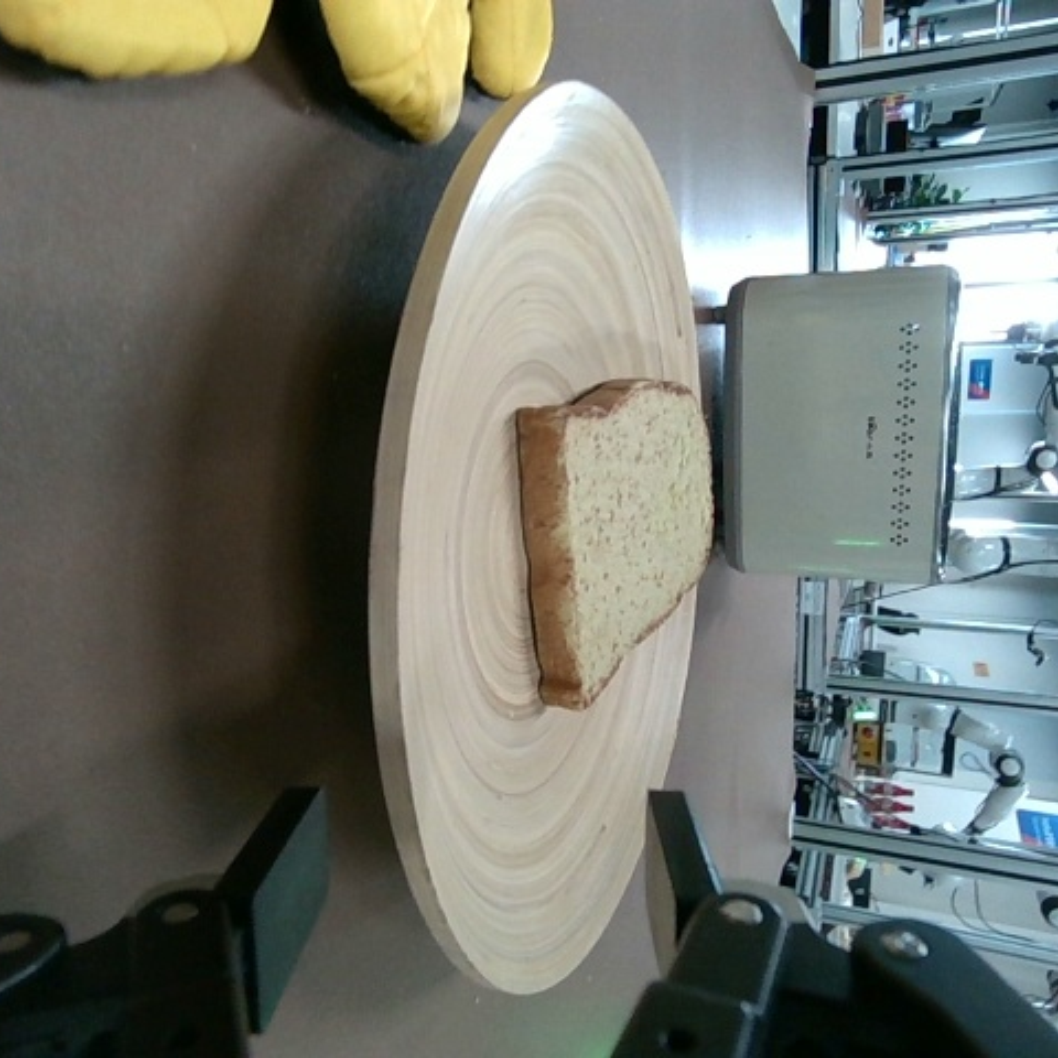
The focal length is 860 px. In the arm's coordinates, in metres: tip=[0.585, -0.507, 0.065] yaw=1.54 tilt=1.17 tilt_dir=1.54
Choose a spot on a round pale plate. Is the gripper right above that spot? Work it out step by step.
Round pale plate: pixel (547, 292)
Spot straight below the gripper: (205, 809)
Error right in the image ≈ 0.148 m
Error up in the image ≈ 0.137 m
Image right, in the arm's axes = (cos(yaw), sin(yaw)) = (cos(1.54), sin(1.54)) = (0.031, 1.000)
Image up, in the arm's axes = (-sin(yaw), cos(yaw)) = (-1.000, 0.031)
Move = error right * image right + error up * image up = 0.148 * (0.031, 1.000) + 0.137 * (-1.000, 0.031) = (-0.132, 0.152) m
Target = tip + move = (0.585, -0.507) + (-0.132, 0.152) = (0.453, -0.355) m
Distance to move = sqrt((-0.132)^2 + 0.152^2) = 0.201 m
Lined up (within 0.02 m)? 0.201 >= 0.02, so no
